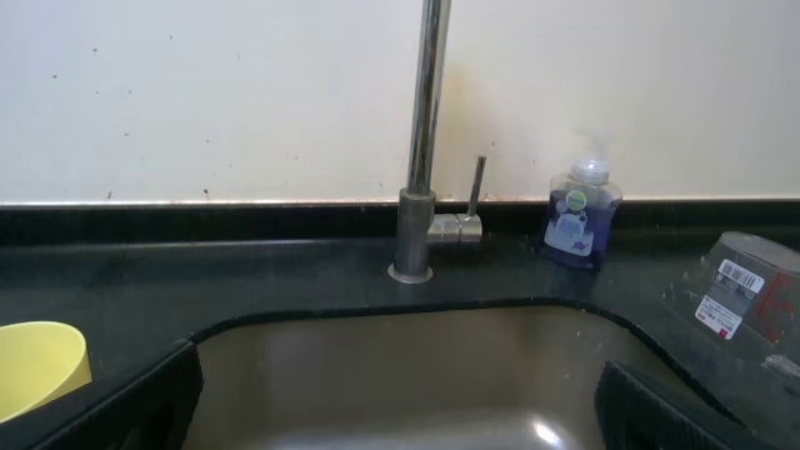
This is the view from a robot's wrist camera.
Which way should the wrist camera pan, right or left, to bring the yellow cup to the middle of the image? left
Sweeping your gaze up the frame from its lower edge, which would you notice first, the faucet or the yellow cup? the yellow cup
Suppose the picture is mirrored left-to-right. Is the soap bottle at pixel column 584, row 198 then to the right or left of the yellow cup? left
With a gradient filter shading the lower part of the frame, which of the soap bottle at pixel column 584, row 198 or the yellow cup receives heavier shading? the yellow cup
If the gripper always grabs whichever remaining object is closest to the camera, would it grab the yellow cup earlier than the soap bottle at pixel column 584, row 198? yes
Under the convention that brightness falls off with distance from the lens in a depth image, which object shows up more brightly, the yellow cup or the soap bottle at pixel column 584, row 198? the yellow cup
